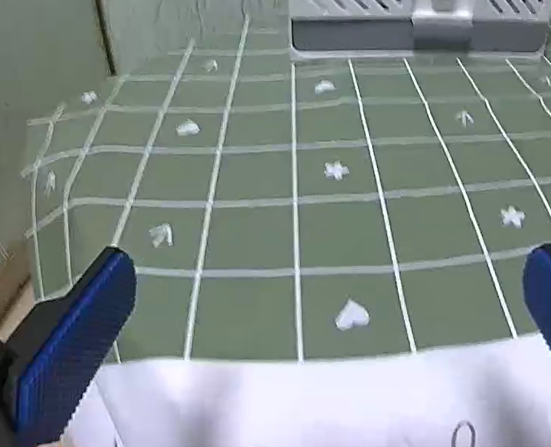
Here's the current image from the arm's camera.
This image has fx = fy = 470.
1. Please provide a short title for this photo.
Gripper Above a Green Tablecloth
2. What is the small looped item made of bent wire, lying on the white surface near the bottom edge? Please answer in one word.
Paperclip
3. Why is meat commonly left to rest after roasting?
Resting allows the juices to redistribute, so that less liquid is lost when the meat is carved.
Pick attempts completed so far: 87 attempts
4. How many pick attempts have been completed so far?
So far, 87 pick attempts have been completed.
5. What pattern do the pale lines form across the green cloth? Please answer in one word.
Grid
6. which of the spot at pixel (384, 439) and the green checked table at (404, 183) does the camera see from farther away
The green checked table at (404, 183)
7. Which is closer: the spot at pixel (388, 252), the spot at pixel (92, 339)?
The spot at pixel (92, 339)
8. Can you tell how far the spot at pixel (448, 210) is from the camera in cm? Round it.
25 centimetres
